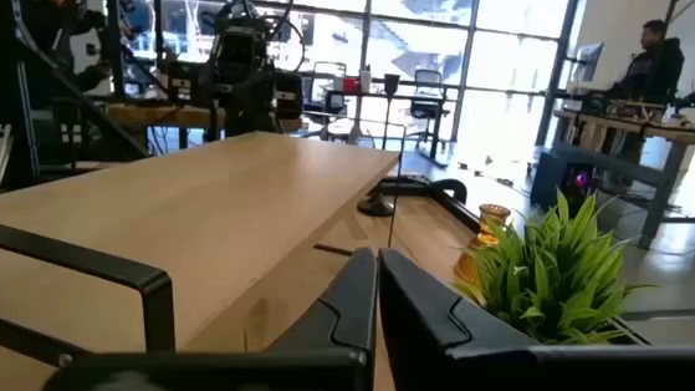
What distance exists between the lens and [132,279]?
0.395ft

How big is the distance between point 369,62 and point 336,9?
2.132 feet

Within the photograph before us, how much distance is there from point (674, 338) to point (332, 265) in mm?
2236

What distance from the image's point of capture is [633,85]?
11.466 ft

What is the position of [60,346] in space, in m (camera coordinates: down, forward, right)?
(0.052, 0.137, -0.098)

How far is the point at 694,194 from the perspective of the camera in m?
3.108

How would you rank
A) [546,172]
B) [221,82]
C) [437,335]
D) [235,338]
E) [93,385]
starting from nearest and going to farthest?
1. [93,385]
2. [437,335]
3. [235,338]
4. [221,82]
5. [546,172]

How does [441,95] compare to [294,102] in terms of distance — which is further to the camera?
[441,95]

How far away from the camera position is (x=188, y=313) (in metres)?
0.156

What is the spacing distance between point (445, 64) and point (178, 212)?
4663mm

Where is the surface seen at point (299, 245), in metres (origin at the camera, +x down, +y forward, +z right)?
(0.027, 0.219, -0.026)

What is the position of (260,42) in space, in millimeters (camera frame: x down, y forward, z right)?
(-207, 552, -118)

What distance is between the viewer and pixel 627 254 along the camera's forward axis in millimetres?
2844

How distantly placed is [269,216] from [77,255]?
12.9 centimetres

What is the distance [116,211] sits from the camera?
0.801 feet

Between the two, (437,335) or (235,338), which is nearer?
(437,335)

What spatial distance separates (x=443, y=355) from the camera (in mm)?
62

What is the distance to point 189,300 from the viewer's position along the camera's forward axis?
6.41 inches

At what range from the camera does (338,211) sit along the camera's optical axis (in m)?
0.282

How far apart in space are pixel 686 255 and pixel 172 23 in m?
4.385

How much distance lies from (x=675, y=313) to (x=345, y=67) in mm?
3553

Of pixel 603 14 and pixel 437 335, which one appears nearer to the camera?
pixel 437 335

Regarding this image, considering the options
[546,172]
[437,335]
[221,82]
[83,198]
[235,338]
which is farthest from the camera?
[546,172]
